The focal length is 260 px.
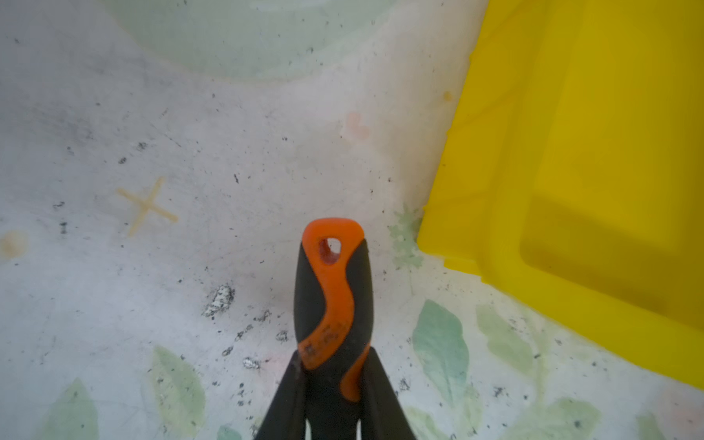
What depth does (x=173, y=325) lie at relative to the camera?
5.10 inches

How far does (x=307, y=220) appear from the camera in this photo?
0.471 ft

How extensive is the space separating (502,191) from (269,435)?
86 mm

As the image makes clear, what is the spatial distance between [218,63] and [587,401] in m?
0.28

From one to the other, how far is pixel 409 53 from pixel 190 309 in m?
0.18

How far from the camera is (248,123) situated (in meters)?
0.14

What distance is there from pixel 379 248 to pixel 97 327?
0.482 feet

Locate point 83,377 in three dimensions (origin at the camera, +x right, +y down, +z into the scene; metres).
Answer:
(-0.131, 0.072, 0.121)

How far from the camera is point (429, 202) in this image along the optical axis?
150 millimetres

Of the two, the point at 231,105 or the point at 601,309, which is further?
the point at 231,105

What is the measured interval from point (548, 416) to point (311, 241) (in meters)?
0.18

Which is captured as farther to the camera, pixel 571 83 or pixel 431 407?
pixel 571 83

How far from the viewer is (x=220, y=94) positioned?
140 mm

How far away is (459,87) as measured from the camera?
163 millimetres

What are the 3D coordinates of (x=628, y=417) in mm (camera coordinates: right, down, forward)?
(164, 110, 171)

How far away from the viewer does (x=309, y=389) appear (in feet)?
0.26

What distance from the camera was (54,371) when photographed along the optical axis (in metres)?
0.12

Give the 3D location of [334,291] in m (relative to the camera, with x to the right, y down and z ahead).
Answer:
(-0.006, 0.020, 0.080)

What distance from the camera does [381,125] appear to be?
0.15m

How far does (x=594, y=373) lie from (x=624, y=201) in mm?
99

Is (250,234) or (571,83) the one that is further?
(571,83)

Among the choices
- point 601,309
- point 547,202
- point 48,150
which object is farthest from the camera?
point 547,202

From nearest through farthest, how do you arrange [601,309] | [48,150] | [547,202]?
[601,309], [48,150], [547,202]
